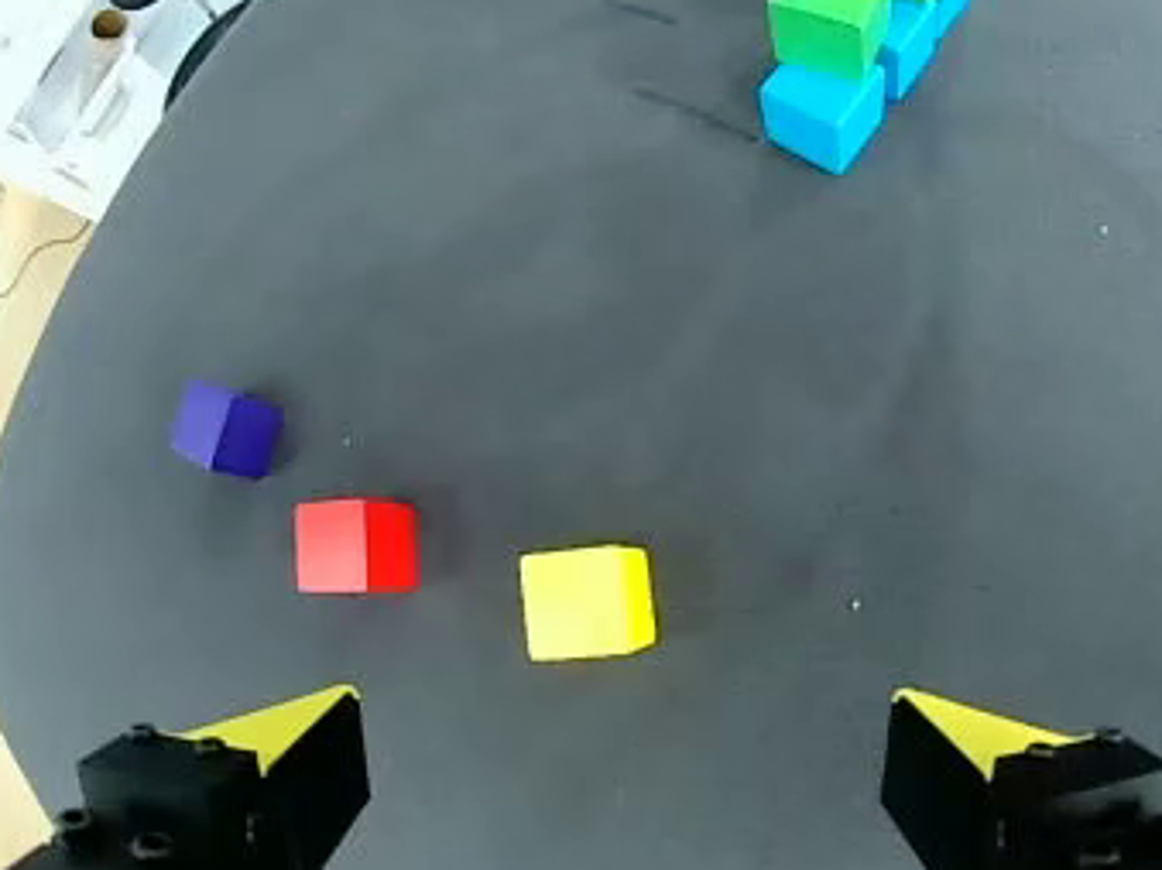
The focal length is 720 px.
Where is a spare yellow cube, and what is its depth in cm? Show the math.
Pixel: (587, 601)
Edges: (583, 550), (594, 659)
Span in the image = sqrt((594 - 583)^2 + (659 - 550)^2) = 110 px
Physical span: about 3.0 cm
Depth = focal length * physical span / span in the image = 720 * 3.0 / 110 = 19.6 cm
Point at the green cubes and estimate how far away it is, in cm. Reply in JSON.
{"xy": [827, 8], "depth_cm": 17.6}
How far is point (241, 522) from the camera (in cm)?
26.8
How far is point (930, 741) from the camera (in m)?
0.094
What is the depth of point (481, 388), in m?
0.247
